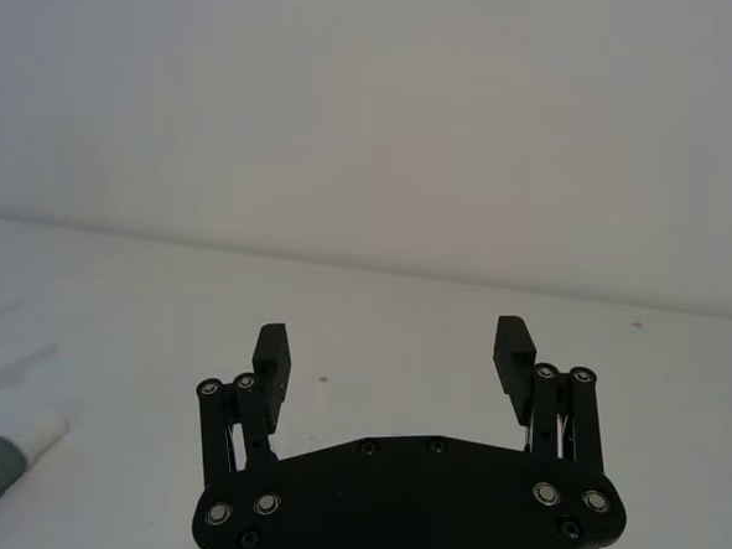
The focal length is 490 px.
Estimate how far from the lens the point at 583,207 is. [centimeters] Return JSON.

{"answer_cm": 41.1}

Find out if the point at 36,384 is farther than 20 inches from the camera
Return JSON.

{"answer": false}

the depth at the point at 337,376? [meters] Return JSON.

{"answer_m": 0.358}

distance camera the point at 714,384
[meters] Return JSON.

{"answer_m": 0.359}

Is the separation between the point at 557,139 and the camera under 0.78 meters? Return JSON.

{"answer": true}

